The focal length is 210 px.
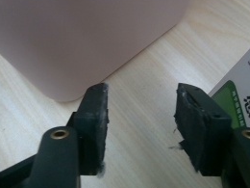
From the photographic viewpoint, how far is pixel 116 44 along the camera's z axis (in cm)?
14.0

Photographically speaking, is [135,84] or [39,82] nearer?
[39,82]

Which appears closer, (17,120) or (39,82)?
(39,82)

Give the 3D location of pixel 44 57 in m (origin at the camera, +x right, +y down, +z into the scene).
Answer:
(-0.040, -0.018, 0.104)

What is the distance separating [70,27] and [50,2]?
0.76 inches

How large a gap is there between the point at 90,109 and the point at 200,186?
108 mm

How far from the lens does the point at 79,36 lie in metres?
0.11

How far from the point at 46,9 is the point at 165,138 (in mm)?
116

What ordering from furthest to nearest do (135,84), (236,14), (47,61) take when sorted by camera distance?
(236,14) > (135,84) > (47,61)

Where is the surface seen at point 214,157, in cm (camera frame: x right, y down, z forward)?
(3.3, 2.3, 7.7)

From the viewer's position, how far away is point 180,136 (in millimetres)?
156

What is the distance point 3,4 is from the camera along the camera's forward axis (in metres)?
0.07

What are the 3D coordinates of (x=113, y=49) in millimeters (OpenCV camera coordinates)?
(-8, -31, 144)

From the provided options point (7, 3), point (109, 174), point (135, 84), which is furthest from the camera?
point (135, 84)

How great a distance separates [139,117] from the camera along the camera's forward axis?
162mm

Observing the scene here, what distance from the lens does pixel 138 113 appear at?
16.3 cm

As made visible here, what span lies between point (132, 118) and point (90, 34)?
7.4cm

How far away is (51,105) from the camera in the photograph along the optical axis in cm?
16.6

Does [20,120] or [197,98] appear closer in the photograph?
[197,98]

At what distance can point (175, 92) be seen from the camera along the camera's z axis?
6.62 inches

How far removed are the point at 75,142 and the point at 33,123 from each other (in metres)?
0.11

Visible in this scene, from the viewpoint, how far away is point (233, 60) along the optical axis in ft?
0.59

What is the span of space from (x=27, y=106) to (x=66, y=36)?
9.1 cm
